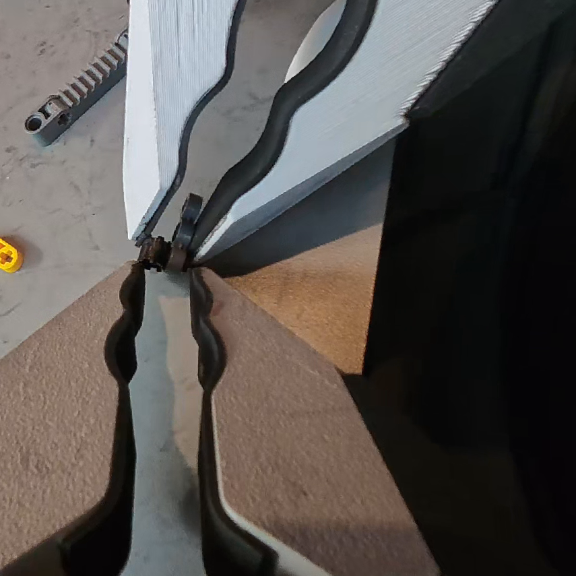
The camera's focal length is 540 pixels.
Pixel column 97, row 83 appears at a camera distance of 16.8 centimetres.
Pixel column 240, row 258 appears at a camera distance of 15.6 centimetres.
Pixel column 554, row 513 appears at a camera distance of 20.2 centimetres.
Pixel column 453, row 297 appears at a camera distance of 24.9 centimetres.
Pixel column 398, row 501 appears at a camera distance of 7.6 centimetres.
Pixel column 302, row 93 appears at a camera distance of 12.2 centimetres.
